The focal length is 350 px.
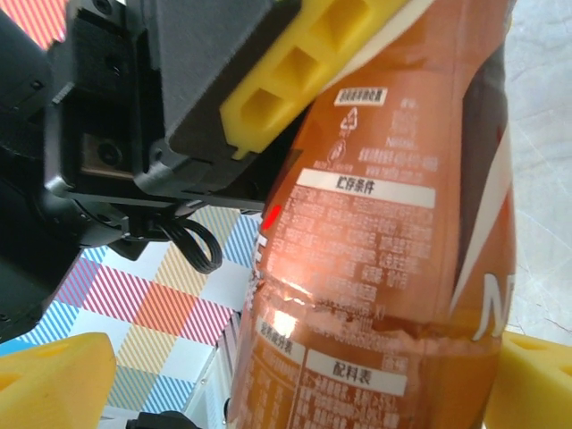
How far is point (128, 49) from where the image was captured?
90 mm

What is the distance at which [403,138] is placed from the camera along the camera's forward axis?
6.4 cm

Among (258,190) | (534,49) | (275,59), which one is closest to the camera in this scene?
(275,59)

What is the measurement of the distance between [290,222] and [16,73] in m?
0.134

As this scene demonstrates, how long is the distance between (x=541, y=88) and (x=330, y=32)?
28.9cm

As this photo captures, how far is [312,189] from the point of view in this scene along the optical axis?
0.069 metres

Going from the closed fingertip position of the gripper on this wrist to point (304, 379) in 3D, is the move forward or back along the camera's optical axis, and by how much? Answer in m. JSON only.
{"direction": "back", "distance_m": 0.030}

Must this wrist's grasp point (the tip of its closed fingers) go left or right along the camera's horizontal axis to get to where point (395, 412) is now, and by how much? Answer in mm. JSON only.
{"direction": "right", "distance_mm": 17}

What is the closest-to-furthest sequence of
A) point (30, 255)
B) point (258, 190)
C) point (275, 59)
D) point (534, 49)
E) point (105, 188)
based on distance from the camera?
1. point (275, 59)
2. point (105, 188)
3. point (258, 190)
4. point (30, 255)
5. point (534, 49)

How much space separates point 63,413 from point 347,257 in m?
0.068

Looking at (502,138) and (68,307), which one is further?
(68,307)

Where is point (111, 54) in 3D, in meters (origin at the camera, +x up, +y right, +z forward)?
(0.040, -0.042, 0.087)

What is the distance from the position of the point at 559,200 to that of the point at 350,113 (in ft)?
0.749

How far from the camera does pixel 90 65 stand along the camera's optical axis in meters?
0.083

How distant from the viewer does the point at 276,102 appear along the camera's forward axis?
74 mm

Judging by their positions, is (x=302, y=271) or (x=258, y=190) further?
(x=258, y=190)

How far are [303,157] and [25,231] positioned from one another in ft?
0.508

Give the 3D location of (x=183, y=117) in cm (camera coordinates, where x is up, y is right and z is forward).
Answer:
(1.8, -1.8, 6.5)

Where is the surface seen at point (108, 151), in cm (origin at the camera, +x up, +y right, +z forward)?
(1.7, -4.5, 9.0)

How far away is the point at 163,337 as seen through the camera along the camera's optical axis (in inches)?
25.08

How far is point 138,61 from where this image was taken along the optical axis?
3.57 inches

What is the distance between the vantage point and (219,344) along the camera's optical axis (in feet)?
2.146

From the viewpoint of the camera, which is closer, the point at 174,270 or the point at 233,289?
the point at 174,270

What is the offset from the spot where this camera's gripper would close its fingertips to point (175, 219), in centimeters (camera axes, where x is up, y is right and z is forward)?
(3.4, -4.5, 5.2)

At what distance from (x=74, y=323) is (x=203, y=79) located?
65.0cm

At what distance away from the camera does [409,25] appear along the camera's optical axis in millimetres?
67

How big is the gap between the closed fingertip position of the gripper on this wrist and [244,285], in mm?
578
